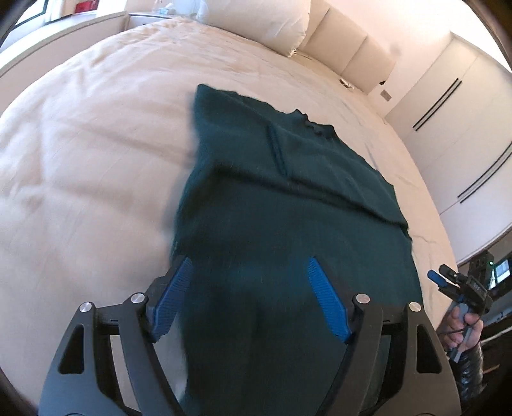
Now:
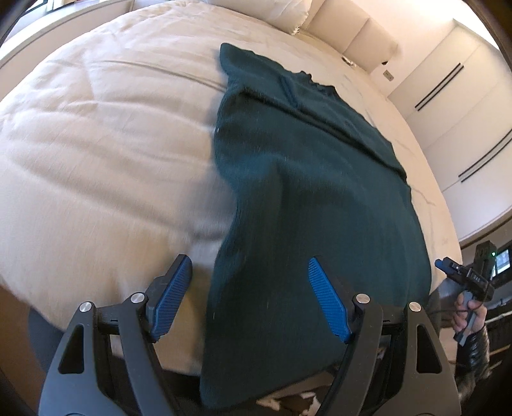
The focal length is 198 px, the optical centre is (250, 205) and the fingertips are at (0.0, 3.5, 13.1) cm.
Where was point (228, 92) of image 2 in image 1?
[194, 175]
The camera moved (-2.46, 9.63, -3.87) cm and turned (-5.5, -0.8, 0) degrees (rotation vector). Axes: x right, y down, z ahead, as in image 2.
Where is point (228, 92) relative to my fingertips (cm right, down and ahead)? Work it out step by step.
In image 1: (194, 175)
Lens distortion: too large to triangulate
Depth by eye ~ 21.9 cm
Right of the camera ~ -2.8 cm
Down from the camera ~ -14.2 cm
Offset = (right, down, depth) - fingertips = (-2.8, -14.2, 21.9) - (0.0, 3.5, 13.1) = (-2.8, -17.7, 8.8) cm
If I closed now, would that point be between the fingertips? no
